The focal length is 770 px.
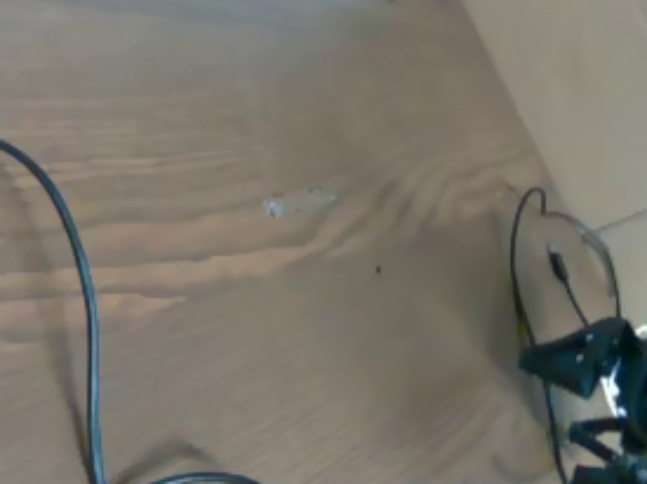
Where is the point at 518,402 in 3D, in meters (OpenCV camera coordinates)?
(0.163, 0.136, 0.670)

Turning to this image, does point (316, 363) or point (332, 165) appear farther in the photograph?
point (332, 165)

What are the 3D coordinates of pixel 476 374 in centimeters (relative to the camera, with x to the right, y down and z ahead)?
(12.1, 10.7, 63.6)

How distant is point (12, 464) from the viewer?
1.020 ft

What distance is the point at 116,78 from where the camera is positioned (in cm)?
45.3

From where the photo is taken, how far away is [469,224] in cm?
73.8

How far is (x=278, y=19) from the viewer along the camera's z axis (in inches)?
24.65

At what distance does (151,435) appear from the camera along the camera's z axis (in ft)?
1.220

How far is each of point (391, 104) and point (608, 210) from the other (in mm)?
354

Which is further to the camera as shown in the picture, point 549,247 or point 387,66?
point 549,247

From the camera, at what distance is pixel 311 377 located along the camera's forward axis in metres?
0.479

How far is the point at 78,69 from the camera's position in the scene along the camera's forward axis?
1.416ft

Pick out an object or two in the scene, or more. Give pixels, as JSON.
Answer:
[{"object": "cable", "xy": [92, 316]}]

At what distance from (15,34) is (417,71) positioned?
0.474 meters

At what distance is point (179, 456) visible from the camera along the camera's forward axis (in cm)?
37.9

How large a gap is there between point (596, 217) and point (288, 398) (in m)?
0.603

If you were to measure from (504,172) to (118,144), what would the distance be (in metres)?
0.527

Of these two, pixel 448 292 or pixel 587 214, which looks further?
pixel 587 214
